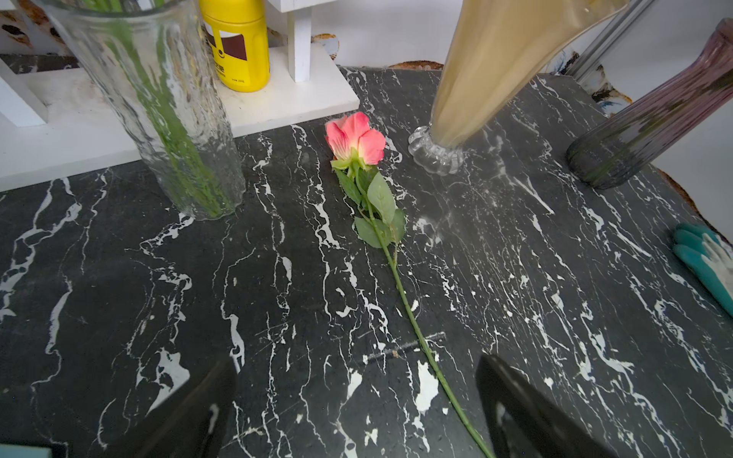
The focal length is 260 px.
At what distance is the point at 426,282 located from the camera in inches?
12.11

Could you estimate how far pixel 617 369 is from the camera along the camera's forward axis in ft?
1.006

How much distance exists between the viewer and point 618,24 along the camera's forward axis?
1.908 ft

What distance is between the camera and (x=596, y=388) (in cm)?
29.1

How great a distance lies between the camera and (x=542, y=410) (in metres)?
0.072

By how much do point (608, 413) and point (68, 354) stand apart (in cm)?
52.9

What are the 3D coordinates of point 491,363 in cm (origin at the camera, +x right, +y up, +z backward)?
(4.9, -4.8, -9.4)

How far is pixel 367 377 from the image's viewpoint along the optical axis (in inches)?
9.85

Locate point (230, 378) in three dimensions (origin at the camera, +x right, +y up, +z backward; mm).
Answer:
(-44, -50, -88)

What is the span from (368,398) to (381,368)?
2.8 centimetres

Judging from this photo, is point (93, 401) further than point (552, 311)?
No

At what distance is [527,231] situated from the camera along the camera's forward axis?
376mm

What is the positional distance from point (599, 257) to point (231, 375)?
0.500 meters

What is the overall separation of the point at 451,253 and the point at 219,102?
295 mm

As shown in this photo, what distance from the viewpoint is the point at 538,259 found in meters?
0.356

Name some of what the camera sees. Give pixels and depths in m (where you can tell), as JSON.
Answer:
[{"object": "clear glass vase", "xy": [159, 98]}, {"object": "teal glove", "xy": [706, 257]}, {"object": "purple vase", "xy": [655, 119], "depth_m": 0.366}]

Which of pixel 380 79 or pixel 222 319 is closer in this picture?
pixel 222 319

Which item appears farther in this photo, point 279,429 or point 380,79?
point 380,79
